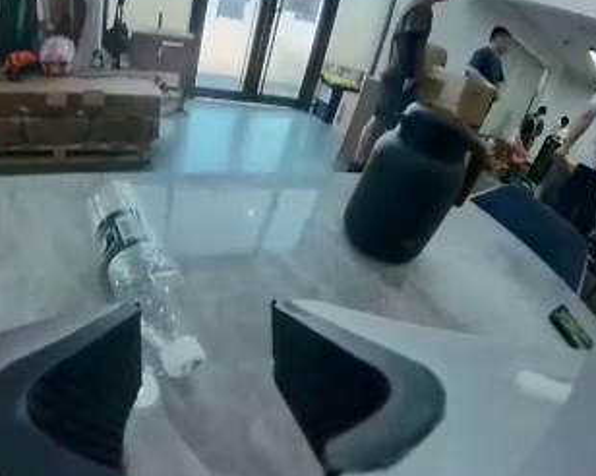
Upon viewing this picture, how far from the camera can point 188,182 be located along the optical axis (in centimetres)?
44.1

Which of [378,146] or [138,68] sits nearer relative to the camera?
[378,146]

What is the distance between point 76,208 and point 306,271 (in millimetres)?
310

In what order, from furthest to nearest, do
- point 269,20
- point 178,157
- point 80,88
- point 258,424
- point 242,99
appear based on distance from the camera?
point 242,99 → point 269,20 → point 178,157 → point 80,88 → point 258,424

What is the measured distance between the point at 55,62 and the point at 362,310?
6.487 feet

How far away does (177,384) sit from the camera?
224 millimetres

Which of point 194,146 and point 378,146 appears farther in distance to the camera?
point 194,146

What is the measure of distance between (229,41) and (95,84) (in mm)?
1824

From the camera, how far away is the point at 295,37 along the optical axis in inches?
111.92

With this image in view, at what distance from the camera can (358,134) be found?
8.211 ft

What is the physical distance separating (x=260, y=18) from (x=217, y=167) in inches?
75.51

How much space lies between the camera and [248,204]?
452 millimetres

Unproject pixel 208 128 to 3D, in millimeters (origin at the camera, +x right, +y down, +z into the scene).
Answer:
(-733, -915, 2271)

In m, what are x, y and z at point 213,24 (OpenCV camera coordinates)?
(-0.732, -2.124, 2.335)

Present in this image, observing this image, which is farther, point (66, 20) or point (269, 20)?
point (269, 20)

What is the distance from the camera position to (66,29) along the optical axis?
1.232 m

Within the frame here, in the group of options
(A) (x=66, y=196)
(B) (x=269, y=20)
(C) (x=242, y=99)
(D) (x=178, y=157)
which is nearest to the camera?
(A) (x=66, y=196)

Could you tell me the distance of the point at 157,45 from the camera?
74.70 inches

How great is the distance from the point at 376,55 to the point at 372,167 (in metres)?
3.890

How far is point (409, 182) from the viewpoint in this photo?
1.209 ft

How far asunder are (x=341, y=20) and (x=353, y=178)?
330.7 cm

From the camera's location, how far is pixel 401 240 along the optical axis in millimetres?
416

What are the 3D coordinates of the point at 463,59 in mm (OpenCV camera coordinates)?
(2639, -2437, 3841)
